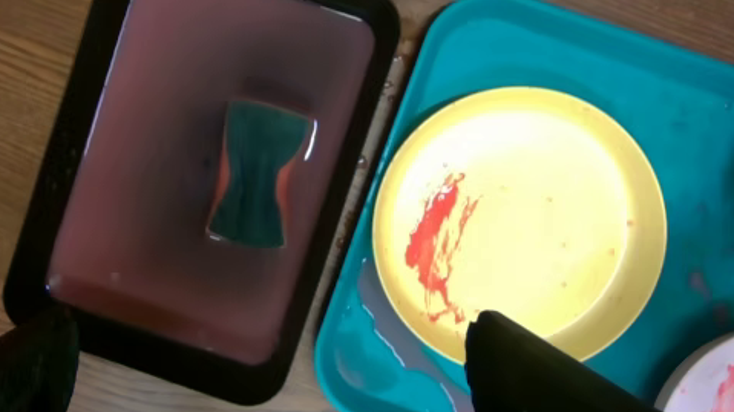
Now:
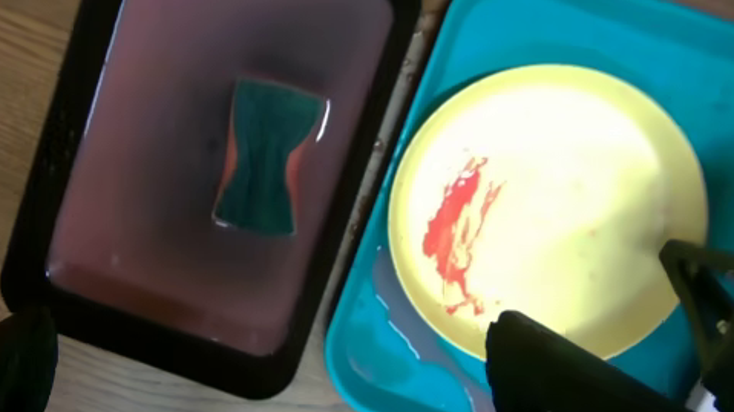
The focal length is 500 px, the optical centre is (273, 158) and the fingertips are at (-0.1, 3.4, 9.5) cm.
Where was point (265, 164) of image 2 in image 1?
[256, 181]
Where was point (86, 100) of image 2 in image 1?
[87, 121]
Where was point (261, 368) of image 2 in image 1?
[253, 376]
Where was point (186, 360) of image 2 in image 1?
[181, 369]
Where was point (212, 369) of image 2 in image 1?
[206, 378]
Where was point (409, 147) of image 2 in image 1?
[392, 164]
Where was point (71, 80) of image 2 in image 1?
[73, 102]
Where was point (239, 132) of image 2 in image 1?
[232, 151]
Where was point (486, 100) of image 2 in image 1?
[463, 120]
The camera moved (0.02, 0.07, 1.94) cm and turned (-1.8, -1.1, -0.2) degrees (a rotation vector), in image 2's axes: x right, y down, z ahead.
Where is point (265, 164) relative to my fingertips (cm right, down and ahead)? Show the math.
Match in image 1: (256, 181)
Lens distortion: small
With the camera's turn undone = (256, 181) rotated by (1.8, 1.1, 0.2) degrees = (266, 165)
Disparity in x = 266 − 265 = 1 px, too small to triangulate
Depth by eye ≈ 29.9 cm
Right of the camera = (x − centre x) × depth / focal length = (265 − 273) × 29.9 / 500 = -0.5 cm
Down from the camera = (y − centre y) × depth / focal length = (164 − 158) × 29.9 / 500 = 0.4 cm
From the fingertips = (right, down, depth) − fingertips = (-0.5, 0.4, 29.9) − (-0.1, 3.4, 9.5) = (-0.4, -3.0, 20.4) cm
Between the fingers? no
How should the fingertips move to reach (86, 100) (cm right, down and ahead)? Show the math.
Match in image 1: (87, 121)
Lens distortion: small, but there's too little parallax to triangulate reliably
Depth by eye ≈ 32.0 cm
Right of the camera = (x − centre x) × depth / focal length = (86 − 273) × 32.0 / 500 = -12.0 cm
Down from the camera = (y − centre y) × depth / focal length = (100 − 158) × 32.0 / 500 = -3.7 cm
From the fingertips = (right, down, depth) − fingertips = (-12.0, -3.7, 32.0) − (-0.1, 3.4, 9.5) = (-11.9, -7.1, 22.5) cm
Between the fingers? no
